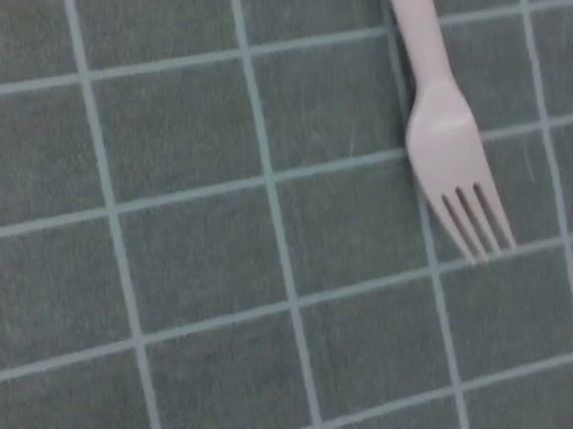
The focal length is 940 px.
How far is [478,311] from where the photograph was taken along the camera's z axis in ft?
1.027

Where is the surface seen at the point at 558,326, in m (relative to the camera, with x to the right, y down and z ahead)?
(0.091, 0.037, 0.321)

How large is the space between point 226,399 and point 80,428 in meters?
0.044

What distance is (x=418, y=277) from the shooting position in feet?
1.009

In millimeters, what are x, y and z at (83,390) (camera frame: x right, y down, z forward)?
(-59, 51, 277)

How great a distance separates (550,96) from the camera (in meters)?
0.323

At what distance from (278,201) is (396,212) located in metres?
0.040

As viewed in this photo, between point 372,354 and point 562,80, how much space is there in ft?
0.374

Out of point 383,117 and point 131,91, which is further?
point 383,117

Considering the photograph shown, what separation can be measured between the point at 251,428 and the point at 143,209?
7.4 centimetres

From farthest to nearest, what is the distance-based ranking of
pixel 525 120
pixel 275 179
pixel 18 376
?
pixel 525 120 → pixel 275 179 → pixel 18 376

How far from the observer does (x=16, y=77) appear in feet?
0.897

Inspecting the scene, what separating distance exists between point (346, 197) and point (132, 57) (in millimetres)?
79

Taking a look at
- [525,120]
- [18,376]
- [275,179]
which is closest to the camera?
[18,376]

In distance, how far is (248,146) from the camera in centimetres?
29.4

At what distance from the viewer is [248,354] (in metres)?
0.291

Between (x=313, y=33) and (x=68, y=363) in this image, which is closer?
(x=68, y=363)

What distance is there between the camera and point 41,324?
0.274 meters

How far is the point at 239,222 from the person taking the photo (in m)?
0.292

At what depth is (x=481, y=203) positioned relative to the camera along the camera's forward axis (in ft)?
1.037

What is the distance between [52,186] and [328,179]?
85 millimetres

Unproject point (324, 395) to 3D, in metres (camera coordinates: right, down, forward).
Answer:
(0.012, 0.057, 0.297)
